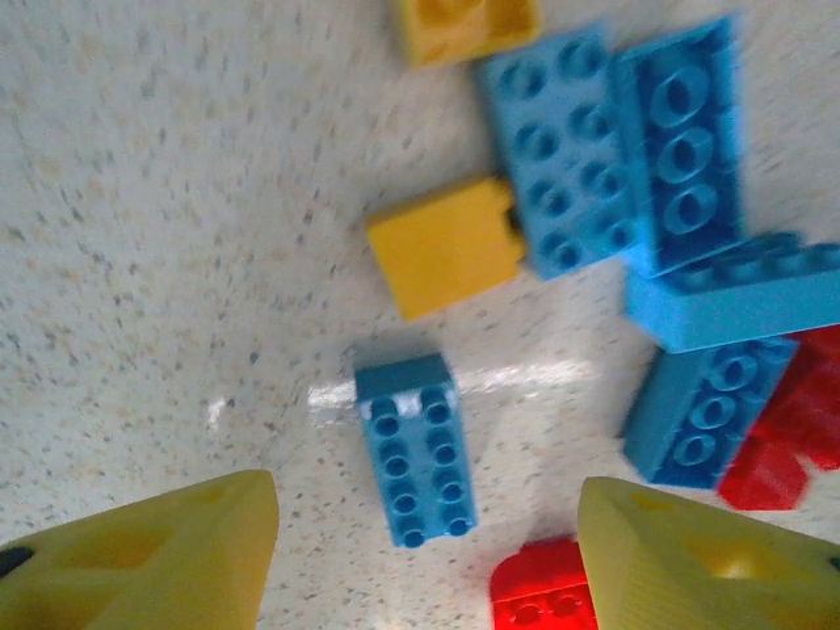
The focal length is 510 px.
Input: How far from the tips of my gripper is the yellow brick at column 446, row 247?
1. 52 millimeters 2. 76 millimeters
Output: 2.
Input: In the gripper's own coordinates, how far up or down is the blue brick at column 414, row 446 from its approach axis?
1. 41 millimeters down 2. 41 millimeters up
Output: 1.
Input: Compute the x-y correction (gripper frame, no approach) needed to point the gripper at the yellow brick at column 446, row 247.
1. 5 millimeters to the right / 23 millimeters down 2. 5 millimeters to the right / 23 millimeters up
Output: 2.
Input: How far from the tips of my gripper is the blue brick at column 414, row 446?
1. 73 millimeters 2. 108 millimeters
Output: 1.
